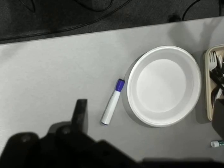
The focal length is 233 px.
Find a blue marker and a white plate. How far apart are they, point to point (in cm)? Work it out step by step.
Blue marker: at (113, 101), depth ≈ 62.7 cm
White plate: at (163, 85), depth ≈ 66.3 cm
Difference across the image ≈ 15.2 cm
Depth difference = 66.3 - 62.7 = 3.6 cm
Straight-line distance = sqrt(difference across the image^2 + depth difference^2) = sqrt(15.2^2 + 3.6^2) = 15.6 cm
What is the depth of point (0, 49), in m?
0.546
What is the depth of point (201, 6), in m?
1.447
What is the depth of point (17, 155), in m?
0.097
